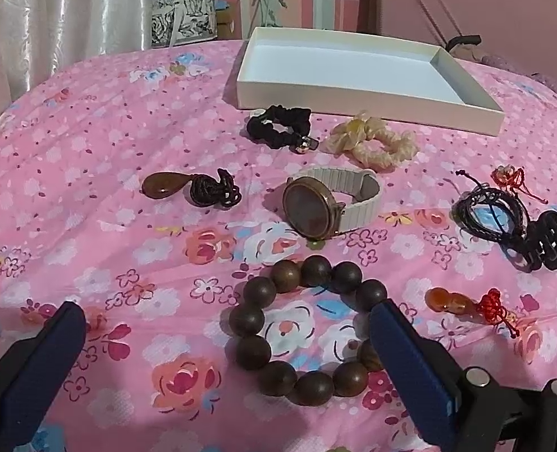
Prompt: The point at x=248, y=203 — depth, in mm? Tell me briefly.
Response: The distance from the camera to the point at x=248, y=203 is 264 mm.

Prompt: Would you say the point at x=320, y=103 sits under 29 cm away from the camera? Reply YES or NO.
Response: NO

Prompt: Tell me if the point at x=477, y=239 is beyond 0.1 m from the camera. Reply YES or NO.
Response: YES

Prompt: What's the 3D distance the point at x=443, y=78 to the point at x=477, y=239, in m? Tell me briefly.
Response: The distance separating the point at x=443, y=78 and the point at x=477, y=239 is roughly 0.355 m.

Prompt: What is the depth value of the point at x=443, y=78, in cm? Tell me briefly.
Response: Measured from the camera, the point at x=443, y=78 is 47.8 cm away.

